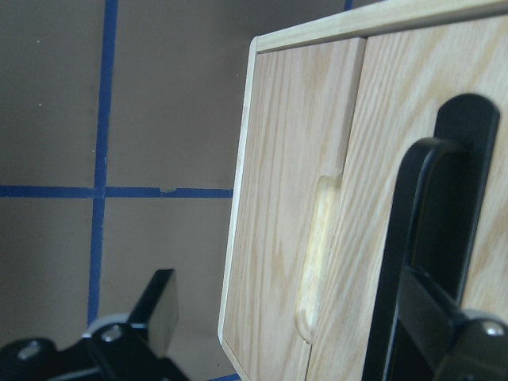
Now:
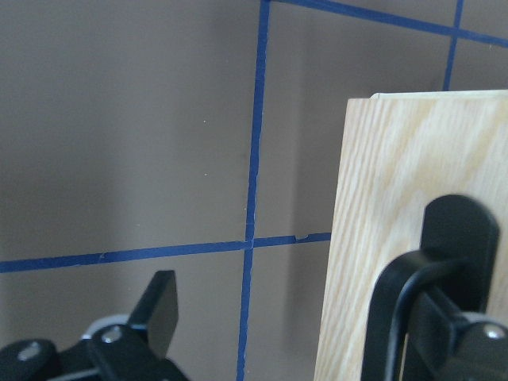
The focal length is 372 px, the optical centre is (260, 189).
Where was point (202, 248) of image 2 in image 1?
[38, 190]
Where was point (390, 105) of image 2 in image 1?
moved
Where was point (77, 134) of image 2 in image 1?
out of view
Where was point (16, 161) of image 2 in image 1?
out of view
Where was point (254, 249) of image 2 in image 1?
[106, 199]
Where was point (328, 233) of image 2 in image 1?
[200, 190]
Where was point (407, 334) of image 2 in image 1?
on the gripper
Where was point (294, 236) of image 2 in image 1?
[158, 189]
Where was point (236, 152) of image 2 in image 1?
[81, 82]
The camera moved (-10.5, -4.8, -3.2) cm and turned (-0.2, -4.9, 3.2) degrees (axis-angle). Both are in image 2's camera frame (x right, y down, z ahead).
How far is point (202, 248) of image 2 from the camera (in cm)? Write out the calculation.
Match in image 1: (38, 190)
Lens distortion: small
Without the rotation = (38, 190) rotated by (0.2, 4.9, -3.2) degrees = (79, 200)
Parallax in x = 79 - 202 = -123 px
Pixels from centre = 79 - 260 = -181 px
Depth = (focal length * move right - pixels from centre * move ahead) / parallax = (372 * (-10.5) - (-181) * (-3.2)) / (-123) = (-3906 - 579.2) / (-123) = -4485.2 / (-123) = 36.5 cm
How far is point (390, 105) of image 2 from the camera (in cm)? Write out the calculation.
Match in image 1: it moved, so can't triangulate
Depth by eye: about 21.8 cm
